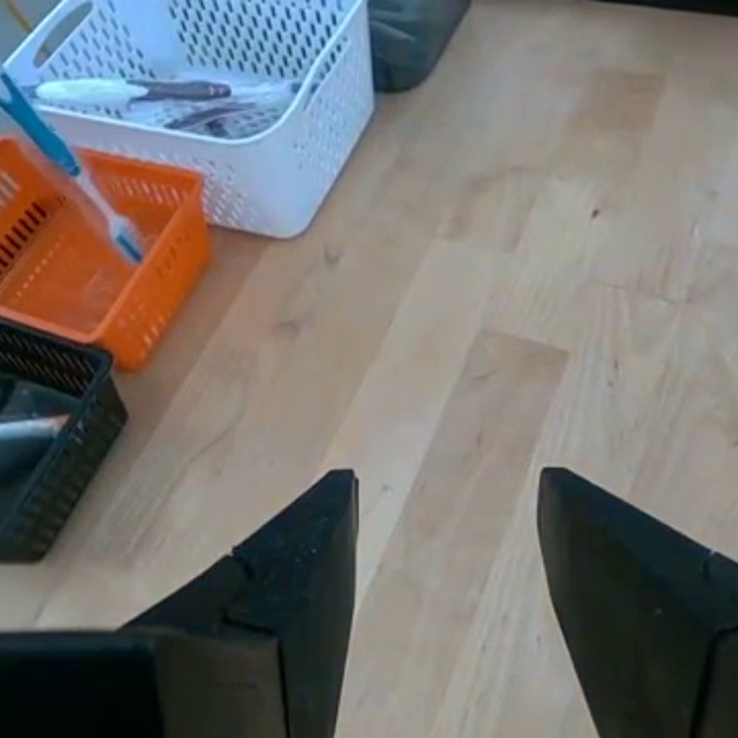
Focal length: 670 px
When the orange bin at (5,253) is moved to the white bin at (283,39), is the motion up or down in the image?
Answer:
up
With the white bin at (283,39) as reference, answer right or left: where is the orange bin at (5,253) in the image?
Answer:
left
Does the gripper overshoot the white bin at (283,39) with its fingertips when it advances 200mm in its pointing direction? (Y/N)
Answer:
N
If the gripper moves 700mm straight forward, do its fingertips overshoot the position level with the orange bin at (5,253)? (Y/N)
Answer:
Y
